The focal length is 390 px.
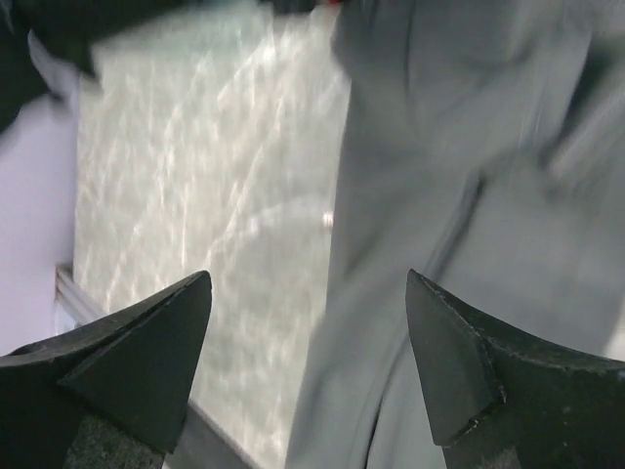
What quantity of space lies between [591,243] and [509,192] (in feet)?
0.17

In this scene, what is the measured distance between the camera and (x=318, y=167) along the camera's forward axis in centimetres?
32.4

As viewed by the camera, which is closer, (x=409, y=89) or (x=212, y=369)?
(x=409, y=89)

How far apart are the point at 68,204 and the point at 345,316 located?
57.3 cm

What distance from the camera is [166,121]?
44.3 centimetres

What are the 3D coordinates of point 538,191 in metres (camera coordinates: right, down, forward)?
(0.132, -0.025, 0.231)

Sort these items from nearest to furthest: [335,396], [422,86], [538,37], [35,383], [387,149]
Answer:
1. [35,383]
2. [538,37]
3. [422,86]
4. [387,149]
5. [335,396]

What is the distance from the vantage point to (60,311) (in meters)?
0.70

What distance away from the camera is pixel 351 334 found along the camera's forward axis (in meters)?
0.33

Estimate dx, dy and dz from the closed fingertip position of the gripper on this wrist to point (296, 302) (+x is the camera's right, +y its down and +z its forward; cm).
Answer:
(-1.7, 4.6, 20.8)

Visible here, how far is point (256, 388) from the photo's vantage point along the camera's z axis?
0.41 meters

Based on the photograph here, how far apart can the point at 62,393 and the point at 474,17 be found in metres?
0.28

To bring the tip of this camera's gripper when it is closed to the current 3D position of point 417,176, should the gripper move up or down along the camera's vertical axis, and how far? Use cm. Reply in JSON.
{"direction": "up", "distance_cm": 5.9}

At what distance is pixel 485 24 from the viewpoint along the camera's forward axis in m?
0.24

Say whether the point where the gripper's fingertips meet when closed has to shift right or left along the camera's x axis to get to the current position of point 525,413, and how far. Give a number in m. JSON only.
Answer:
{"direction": "right", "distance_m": 0.038}

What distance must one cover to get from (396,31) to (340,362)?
0.877 feet

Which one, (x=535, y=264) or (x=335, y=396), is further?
(x=335, y=396)

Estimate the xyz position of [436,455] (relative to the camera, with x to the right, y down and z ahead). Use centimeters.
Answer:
(8.9, 17.2, 29.4)

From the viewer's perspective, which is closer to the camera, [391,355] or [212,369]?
[391,355]

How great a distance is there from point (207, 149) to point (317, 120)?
0.482 feet

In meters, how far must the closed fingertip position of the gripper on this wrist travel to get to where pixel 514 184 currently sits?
0.16

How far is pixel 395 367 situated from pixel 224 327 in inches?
8.14

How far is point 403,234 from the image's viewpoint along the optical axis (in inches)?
11.25

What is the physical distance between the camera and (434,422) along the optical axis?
0.364 ft

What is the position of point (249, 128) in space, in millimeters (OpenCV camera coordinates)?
(-68, -99, 366)

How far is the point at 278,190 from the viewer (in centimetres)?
35.4

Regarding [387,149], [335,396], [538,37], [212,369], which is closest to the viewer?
[538,37]
